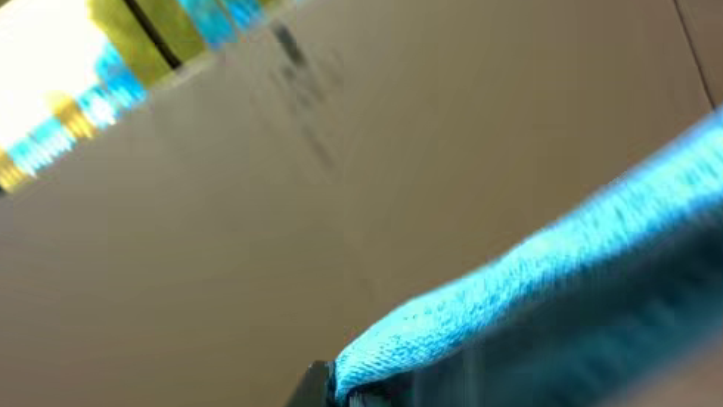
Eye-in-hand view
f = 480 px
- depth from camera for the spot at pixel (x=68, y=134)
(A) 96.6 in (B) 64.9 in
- (A)
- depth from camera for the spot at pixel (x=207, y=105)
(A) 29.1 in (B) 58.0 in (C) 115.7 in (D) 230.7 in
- (A)
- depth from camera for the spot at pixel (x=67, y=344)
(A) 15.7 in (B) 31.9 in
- (B)
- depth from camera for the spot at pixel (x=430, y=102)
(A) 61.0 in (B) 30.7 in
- (B)
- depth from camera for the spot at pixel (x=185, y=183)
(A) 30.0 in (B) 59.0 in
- (A)
